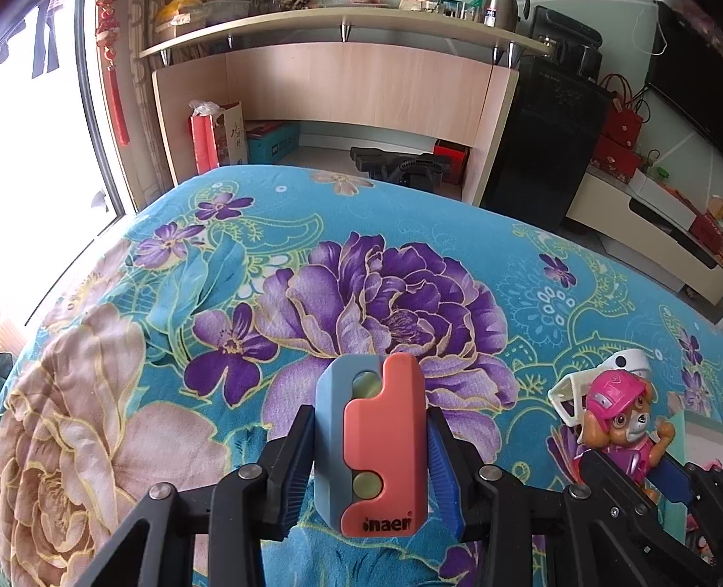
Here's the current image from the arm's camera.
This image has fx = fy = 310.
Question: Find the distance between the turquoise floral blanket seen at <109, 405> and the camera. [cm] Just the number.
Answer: 14.8

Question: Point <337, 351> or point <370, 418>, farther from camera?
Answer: point <337, 351>

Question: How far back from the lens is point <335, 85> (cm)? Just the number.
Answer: 112.7

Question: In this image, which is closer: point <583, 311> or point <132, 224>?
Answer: point <583, 311>

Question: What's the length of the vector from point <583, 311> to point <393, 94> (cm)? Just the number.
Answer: 121.4

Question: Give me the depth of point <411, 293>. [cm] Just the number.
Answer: 24.2

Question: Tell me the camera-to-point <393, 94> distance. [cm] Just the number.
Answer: 110.4

